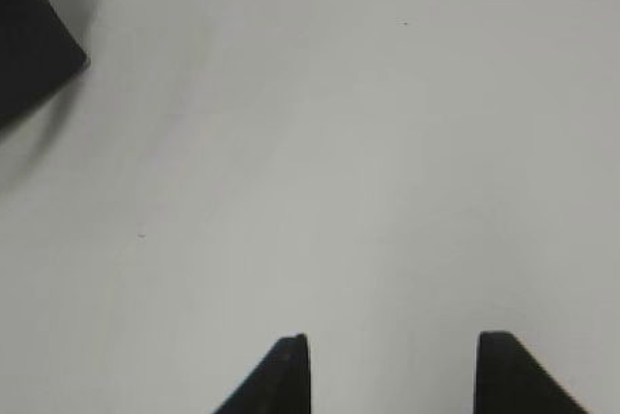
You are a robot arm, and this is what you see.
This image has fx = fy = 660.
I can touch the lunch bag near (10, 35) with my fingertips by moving 8.9 inches left, 0.7 inches up and 12.9 inches forward.
